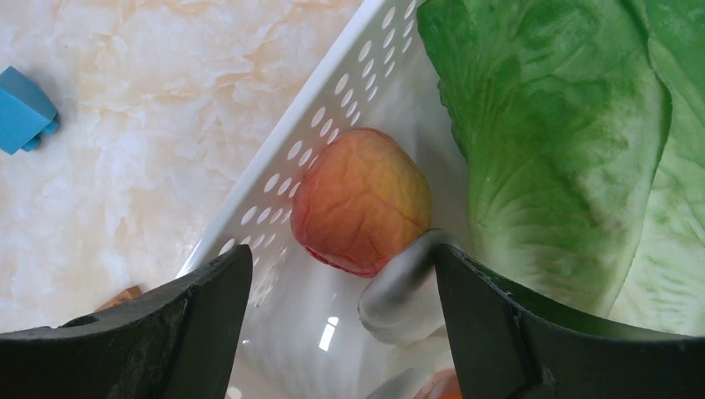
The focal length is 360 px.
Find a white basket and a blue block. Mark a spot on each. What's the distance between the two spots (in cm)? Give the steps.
White basket: pixel (309, 357), depth ≈ 20.2 cm
Blue block: pixel (27, 110), depth ≈ 19.5 cm
Difference in the image plane ≈ 20.7 cm
Depth difference = 20.2 - 19.5 = 0.7 cm
Distance = √(difference in the image plane² + depth difference²) = √(20.7² + 0.7²) = 20.7 cm
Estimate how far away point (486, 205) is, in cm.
13.8
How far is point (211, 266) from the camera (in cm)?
11.4
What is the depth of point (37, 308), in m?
0.21
